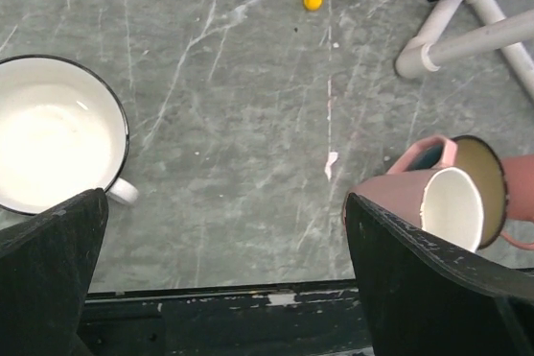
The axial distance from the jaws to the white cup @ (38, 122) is 0.128 meters.
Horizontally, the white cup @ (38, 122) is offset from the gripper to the left.
